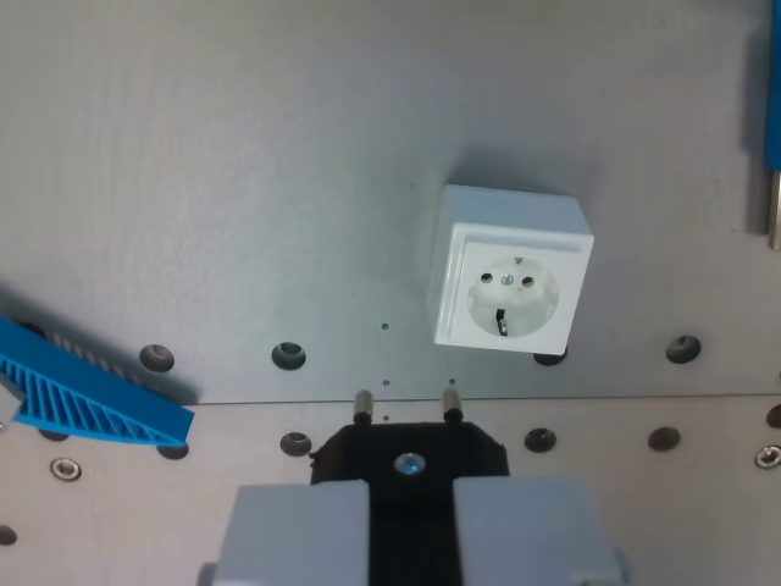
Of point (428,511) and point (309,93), point (428,511) is higher.
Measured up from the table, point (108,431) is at 0.032 m.
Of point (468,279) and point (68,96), point (68,96) is lower.
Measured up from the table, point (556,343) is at 0.045 m.
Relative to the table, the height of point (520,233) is 0.044 m.
